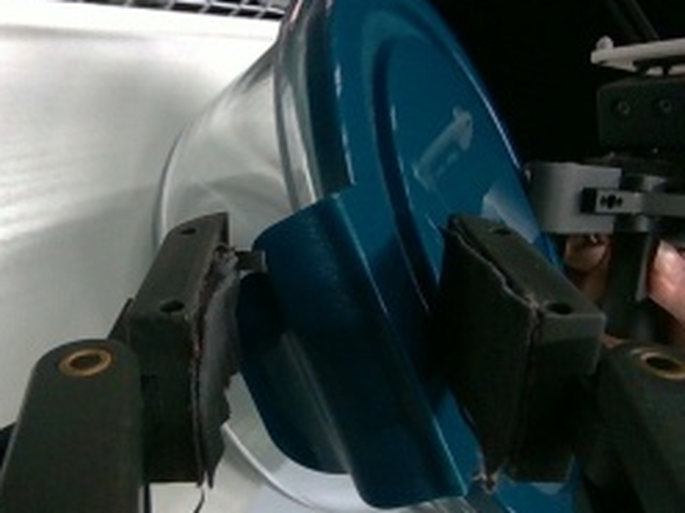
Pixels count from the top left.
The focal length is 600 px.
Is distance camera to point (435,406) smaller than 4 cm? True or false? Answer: False
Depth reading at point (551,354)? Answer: Approximately 7.5 cm
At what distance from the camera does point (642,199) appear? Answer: Approximately 22.2 cm
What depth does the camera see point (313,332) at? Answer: Approximately 9.9 cm
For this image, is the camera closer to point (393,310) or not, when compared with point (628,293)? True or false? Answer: True
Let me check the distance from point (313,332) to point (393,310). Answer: Approximately 1.4 cm
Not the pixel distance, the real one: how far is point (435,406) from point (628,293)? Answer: Approximately 18.8 cm
